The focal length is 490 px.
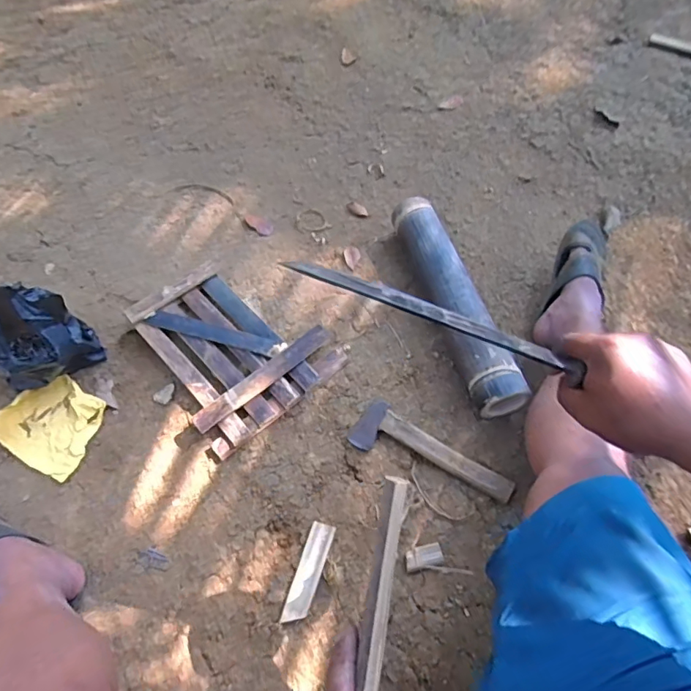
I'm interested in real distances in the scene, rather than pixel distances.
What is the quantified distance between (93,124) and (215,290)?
725mm

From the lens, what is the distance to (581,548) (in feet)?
1.65

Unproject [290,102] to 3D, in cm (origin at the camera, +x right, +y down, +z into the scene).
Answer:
(-15.4, -67.5, 135.6)

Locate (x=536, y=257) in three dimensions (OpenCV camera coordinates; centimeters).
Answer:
(41.7, -19.2, 106.1)

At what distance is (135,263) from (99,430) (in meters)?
0.38

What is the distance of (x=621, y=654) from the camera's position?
41.8cm

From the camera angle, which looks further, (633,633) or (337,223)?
(337,223)

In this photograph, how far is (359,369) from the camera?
92.5cm

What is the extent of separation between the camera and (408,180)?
3.935ft

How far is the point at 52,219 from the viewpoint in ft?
3.65

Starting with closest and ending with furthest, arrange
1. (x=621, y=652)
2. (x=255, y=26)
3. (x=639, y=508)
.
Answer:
(x=621, y=652) < (x=639, y=508) < (x=255, y=26)

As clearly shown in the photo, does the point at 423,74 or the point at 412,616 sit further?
the point at 423,74

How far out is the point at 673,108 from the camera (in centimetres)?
137.9

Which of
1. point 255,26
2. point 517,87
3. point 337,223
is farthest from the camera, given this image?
point 255,26

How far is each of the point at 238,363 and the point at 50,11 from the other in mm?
1684

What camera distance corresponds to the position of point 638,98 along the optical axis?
1.41 meters

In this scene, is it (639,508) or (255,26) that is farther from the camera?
(255,26)

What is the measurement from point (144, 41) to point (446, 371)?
148.2 centimetres

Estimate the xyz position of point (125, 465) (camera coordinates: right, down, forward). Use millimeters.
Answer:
(-376, 205, 834)

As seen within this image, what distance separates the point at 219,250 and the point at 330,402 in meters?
0.45

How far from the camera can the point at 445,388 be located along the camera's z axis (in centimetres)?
90.5

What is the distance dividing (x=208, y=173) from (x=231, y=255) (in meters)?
0.28

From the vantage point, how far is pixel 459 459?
0.81m
